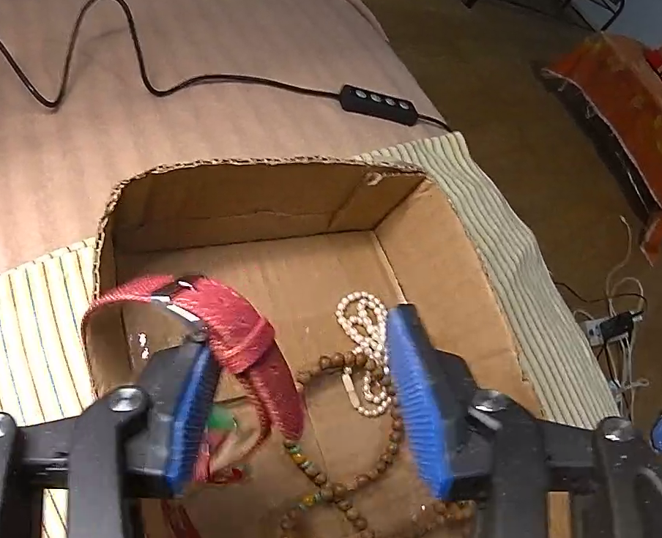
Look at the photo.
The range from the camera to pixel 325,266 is 10 inches.
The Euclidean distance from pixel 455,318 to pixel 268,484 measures 5 inches.
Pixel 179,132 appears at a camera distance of 10 inches.
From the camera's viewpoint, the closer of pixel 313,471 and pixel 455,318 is pixel 313,471.
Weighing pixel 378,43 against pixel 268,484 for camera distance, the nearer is pixel 268,484.
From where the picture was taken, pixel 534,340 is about 12 inches away.
